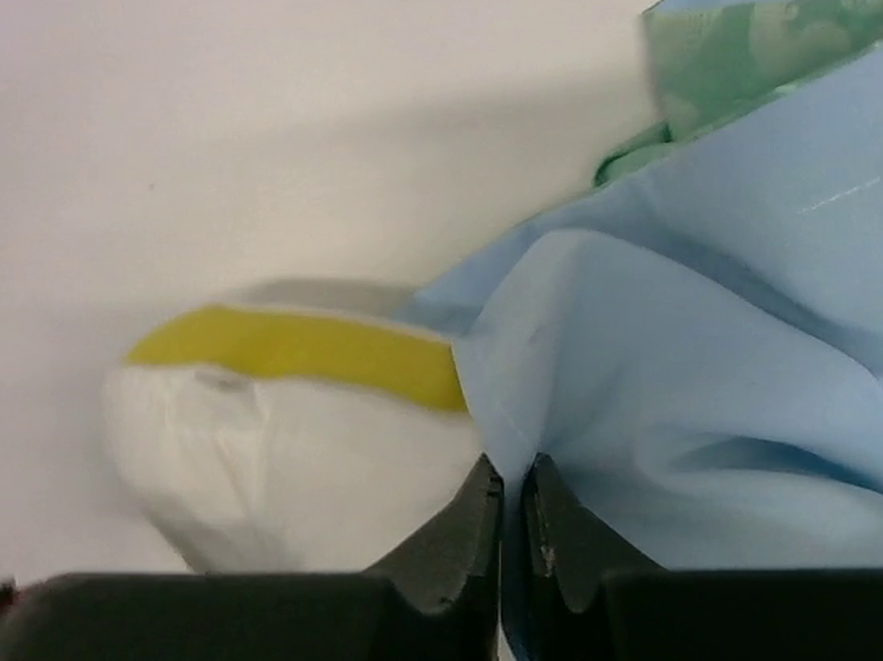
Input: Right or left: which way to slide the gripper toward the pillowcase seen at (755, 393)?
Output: Right.
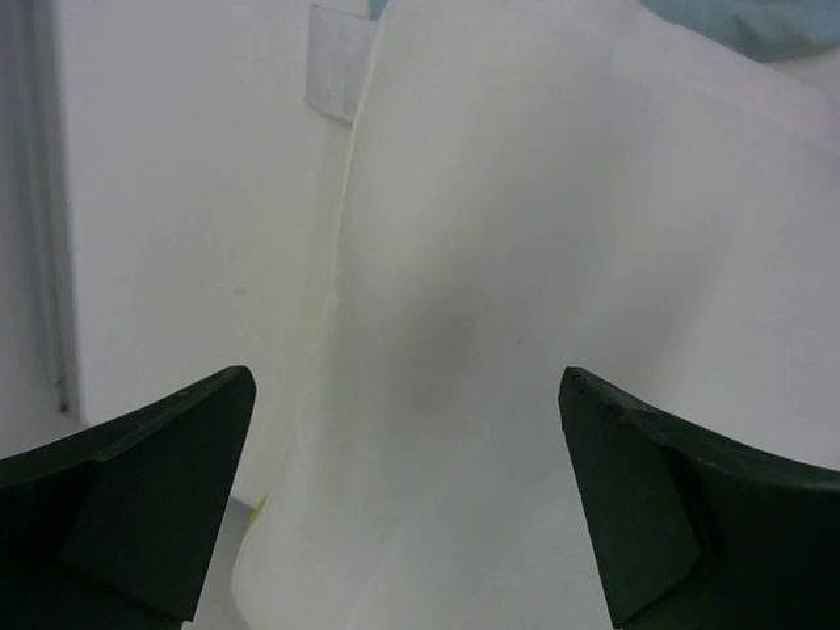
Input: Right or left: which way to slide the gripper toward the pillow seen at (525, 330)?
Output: Right.
